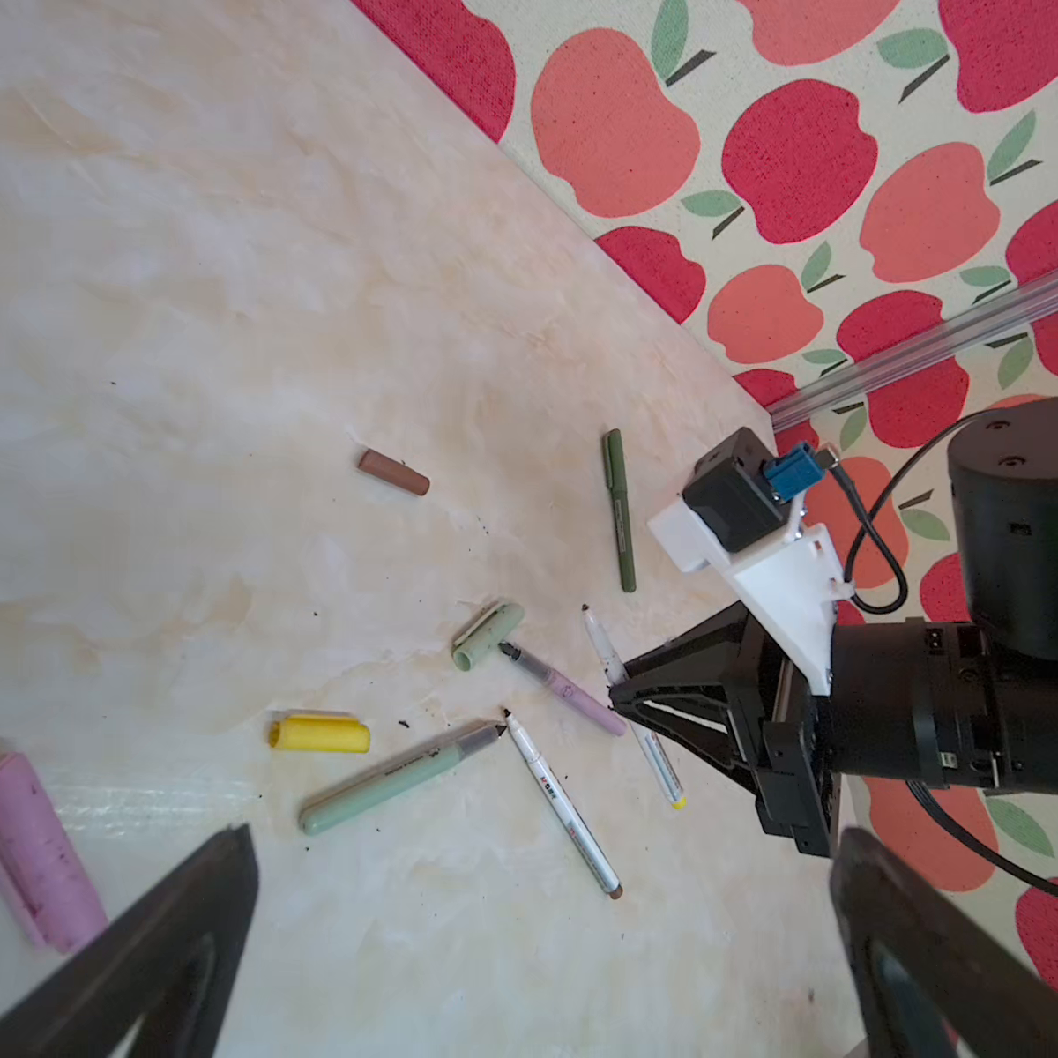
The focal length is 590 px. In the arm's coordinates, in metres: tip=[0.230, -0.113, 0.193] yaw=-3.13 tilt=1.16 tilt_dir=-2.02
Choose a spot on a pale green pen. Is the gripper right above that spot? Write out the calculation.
Pale green pen: pixel (404, 773)
Where the gripper would land: (154, 863)
Offset right in the picture ≈ 0.093 m
Offset up in the picture ≈ 0.034 m
Picture right, in the arm's axes = (cos(yaw), sin(yaw)) = (cos(-3.13), sin(-3.13)) = (-1.000, -0.012)
Picture up, in the arm's axes = (-sin(yaw), cos(yaw)) = (0.012, -1.000)
Move = offset right * picture right + offset up * picture up = 0.093 * (-1.000, -0.012) + 0.034 * (0.012, -1.000) = (-0.093, -0.035) m
New position = tip + move = (0.230, -0.113) + (-0.093, -0.035) = (0.137, -0.148) m
Length of the move = sqrt((-0.093)^2 + (-0.035)^2) = 0.099 m
Lined up (within 0.02 m)? 0.099 >= 0.02, so no
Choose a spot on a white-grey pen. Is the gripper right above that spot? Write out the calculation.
White-grey pen: pixel (562, 806)
Where the gripper would land: (154, 863)
Offset right in the picture ≈ 0.209 m
Offset up in the picture ≈ 0.026 m
Picture right, in the arm's axes = (cos(yaw), sin(yaw)) = (cos(-3.13), sin(-3.13)) = (-1.000, -0.012)
Picture up, in the arm's axes = (-sin(yaw), cos(yaw)) = (0.012, -1.000)
Move = offset right * picture right + offset up * picture up = 0.209 * (-1.000, -0.012) + 0.026 * (0.012, -1.000) = (-0.209, -0.029) m
New position = tip + move = (0.230, -0.113) + (-0.209, -0.029) = (0.021, -0.142) m
Length of the move = sqrt((-0.209)^2 + (-0.029)^2) = 0.211 m
Lined up (within 0.02 m)? 0.211 >= 0.02, so no
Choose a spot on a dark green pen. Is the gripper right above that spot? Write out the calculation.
Dark green pen: pixel (615, 438)
Where the gripper would land: (154, 863)
Offset right in the picture ≈ 0.278 m
Offset up in the picture ≈ 0.302 m
Picture right, in the arm's axes = (cos(yaw), sin(yaw)) = (cos(-3.13), sin(-3.13)) = (-1.000, -0.012)
Picture up, in the arm's axes = (-sin(yaw), cos(yaw)) = (0.012, -1.000)
Move = offset right * picture right + offset up * picture up = 0.278 * (-1.000, -0.012) + 0.302 * (0.012, -1.000) = (-0.274, -0.305) m
New position = tip + move = (0.230, -0.113) + (-0.274, -0.305) = (-0.044, -0.418) m
Length of the move = sqrt((-0.274)^2 + (-0.305)^2) = 0.410 m
Lined up (within 0.02 m)? 0.410 >= 0.02, so no
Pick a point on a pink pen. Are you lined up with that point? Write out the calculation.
Pink pen: pixel (568, 692)
Where the gripper would land: (154, 863)
Offset right in the picture ≈ 0.213 m
Offset up in the picture ≈ 0.088 m
Picture right, in the arm's axes = (cos(yaw), sin(yaw)) = (cos(-3.13), sin(-3.13)) = (-1.000, -0.012)
Picture up, in the arm's axes = (-sin(yaw), cos(yaw)) = (0.012, -1.000)
Move = offset right * picture right + offset up * picture up = 0.213 * (-1.000, -0.012) + 0.088 * (0.012, -1.000) = (-0.212, -0.091) m
New position = tip + move = (0.230, -0.113) + (-0.212, -0.091) = (0.018, -0.204) m
Length of the move = sqrt((-0.212)^2 + (-0.091)^2) = 0.231 m
Lined up (within 0.02 m)? 0.231 >= 0.02, so no
